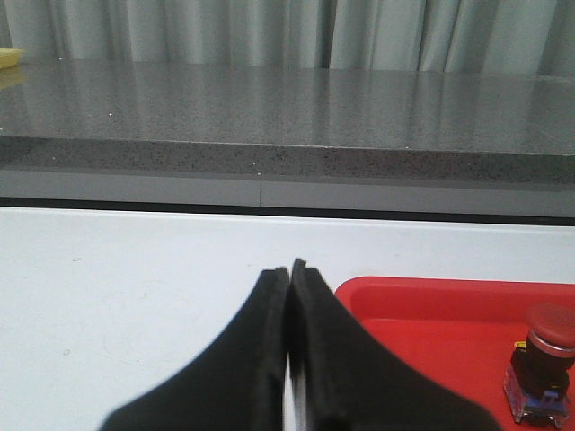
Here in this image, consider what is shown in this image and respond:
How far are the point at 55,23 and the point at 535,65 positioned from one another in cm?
120.0

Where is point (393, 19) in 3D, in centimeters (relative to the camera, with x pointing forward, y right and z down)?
(105.0, 25.0, -41.8)

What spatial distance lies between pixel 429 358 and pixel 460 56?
92.5 cm

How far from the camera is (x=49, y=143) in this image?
0.535m

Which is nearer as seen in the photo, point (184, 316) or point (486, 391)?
point (486, 391)

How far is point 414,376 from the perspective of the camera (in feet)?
0.223

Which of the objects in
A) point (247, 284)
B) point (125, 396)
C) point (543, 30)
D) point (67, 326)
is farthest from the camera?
point (543, 30)

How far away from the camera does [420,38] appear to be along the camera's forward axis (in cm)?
106.9

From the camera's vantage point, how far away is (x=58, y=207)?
58.2 centimetres

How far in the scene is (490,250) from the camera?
503mm

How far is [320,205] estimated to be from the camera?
573mm

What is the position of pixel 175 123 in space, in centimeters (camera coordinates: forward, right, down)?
(60.1, -15.3, -9.8)

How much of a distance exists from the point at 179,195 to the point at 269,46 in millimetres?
652

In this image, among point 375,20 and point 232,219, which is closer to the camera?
point 232,219

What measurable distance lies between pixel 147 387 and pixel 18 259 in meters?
0.244

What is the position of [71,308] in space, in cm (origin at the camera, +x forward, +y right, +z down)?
(39.7, -19.4, 10.1)

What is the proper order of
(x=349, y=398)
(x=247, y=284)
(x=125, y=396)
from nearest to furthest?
(x=349, y=398) → (x=125, y=396) → (x=247, y=284)

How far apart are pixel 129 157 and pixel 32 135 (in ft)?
0.389

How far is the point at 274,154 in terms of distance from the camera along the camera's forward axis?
53.1cm

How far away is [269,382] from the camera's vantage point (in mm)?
68

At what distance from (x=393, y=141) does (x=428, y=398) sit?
0.512m

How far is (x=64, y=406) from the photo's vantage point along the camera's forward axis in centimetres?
30.4
